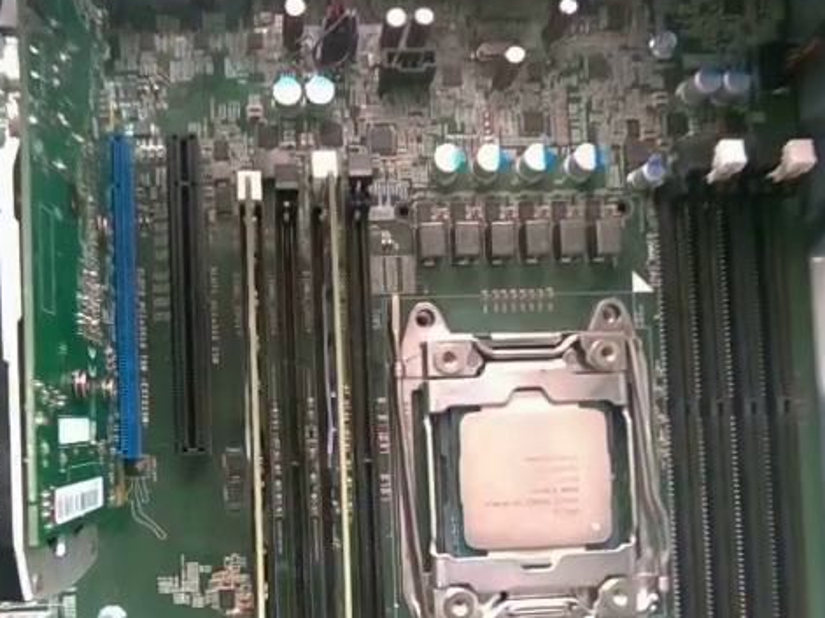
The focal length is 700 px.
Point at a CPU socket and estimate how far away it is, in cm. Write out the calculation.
Position in the image: (531, 515)
Endpoints: (402, 481), (656, 465)
Size in pixels = √((656 − 402)² + (481 − 465)²) = 255 px
Physical size ≈ 7.5 cm
Depth = focal length × physical size ÷ size in pixels = 700 × 7.5 ÷ 255 = 20.6 cm
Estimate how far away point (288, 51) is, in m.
0.204
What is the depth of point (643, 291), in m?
0.207
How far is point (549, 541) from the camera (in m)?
0.196
